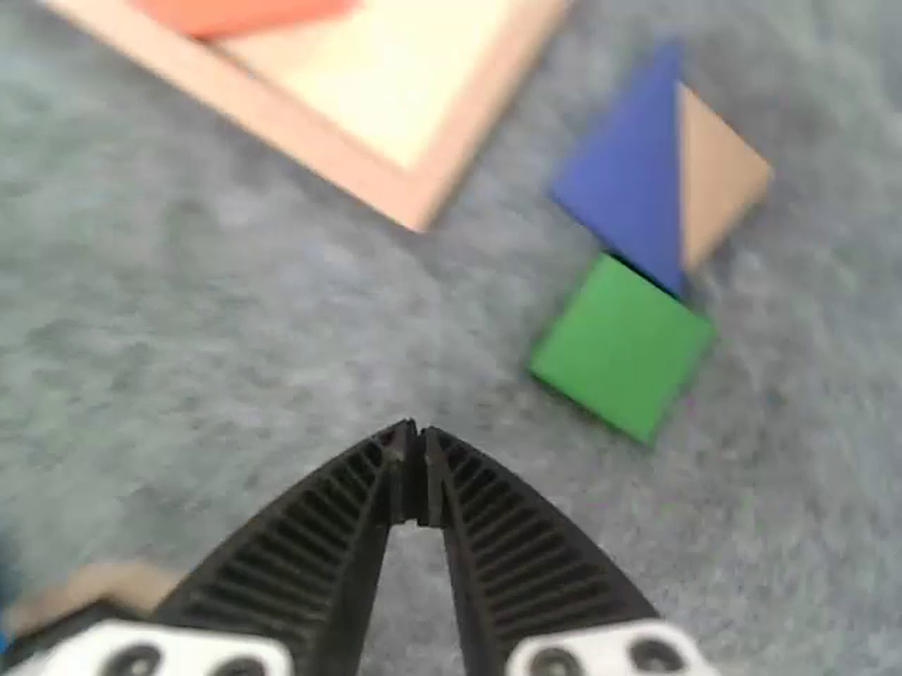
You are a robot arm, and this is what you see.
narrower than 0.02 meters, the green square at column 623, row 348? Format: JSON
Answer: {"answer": false}
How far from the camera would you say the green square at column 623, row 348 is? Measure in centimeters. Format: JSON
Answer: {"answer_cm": 16.4}
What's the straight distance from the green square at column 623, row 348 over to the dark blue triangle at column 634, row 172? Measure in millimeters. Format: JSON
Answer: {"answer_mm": 44}
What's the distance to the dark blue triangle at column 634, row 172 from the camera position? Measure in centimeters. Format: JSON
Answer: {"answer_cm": 15.8}
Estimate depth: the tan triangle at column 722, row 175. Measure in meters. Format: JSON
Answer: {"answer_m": 0.161}
